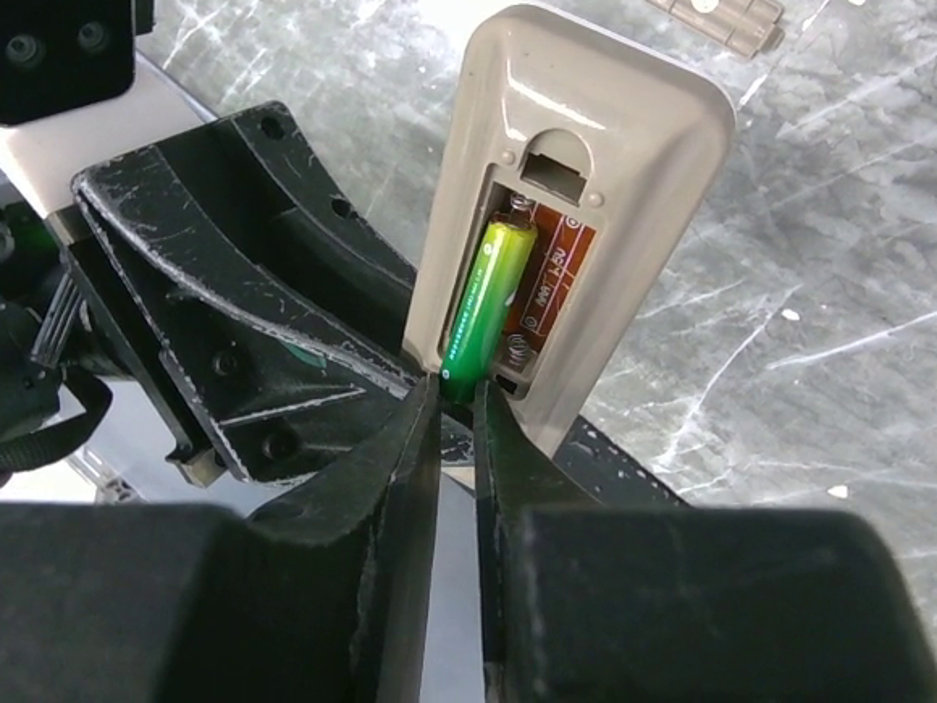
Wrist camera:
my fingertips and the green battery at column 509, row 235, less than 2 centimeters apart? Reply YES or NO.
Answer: NO
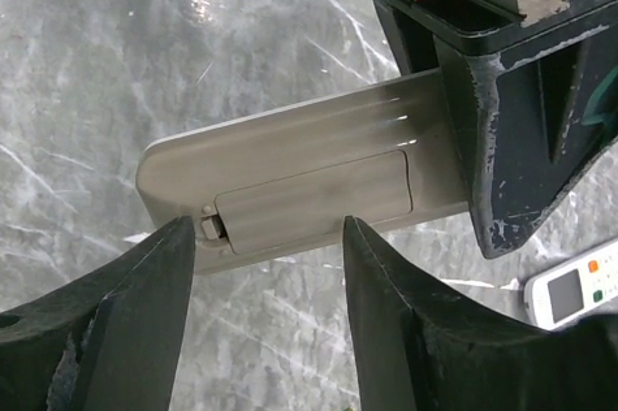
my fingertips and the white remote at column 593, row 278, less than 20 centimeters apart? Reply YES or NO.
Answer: NO
